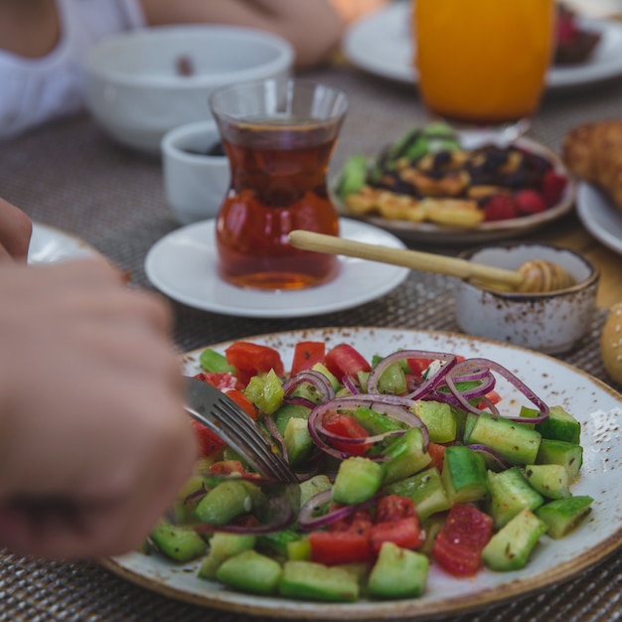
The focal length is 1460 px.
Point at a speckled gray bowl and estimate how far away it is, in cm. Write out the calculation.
Position in the image: (530, 309)
Edges: (455, 299), (595, 301)
Apparent size = √((595 − 455)² + (301 − 299)²) = 140 px
Physical size ≈ 6.0 cm
Distance = focal length × physical size ÷ apparent size = 1460 × 6.0 ÷ 140 = 62.6 cm
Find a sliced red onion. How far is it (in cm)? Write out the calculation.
Position in the image: (363, 401)
Edges: (309, 428), (413, 412)
Apparent size = √((413 − 309)² + (428 − 412)²) = 105 px
Physical size ≈ 3.8 cm
Distance = focal length × physical size ÷ apparent size = 1460 × 3.8 ÷ 105 = 52.8 cm
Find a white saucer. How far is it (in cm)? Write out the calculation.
Position in the image: (209, 292)
Edges: (145, 270), (403, 278)
Apparent size = √((403 − 145)² + (278 − 270)²) = 258 px
Physical size ≈ 11.8 cm
Distance = focal length × physical size ÷ apparent size = 1460 × 11.8 ÷ 258 = 66.8 cm
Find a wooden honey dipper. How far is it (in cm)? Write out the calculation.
Position in the image: (441, 263)
Edges: (288, 237), (572, 283)
Apparent size = √((572 − 288)² + (283 − 237)²) = 288 px
Physical size ≈ 12.3 cm
Distance = focal length × physical size ÷ apparent size = 1460 × 12.3 ÷ 288 = 62.4 cm
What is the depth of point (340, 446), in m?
0.516
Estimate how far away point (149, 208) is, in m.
0.817
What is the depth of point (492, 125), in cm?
89.7
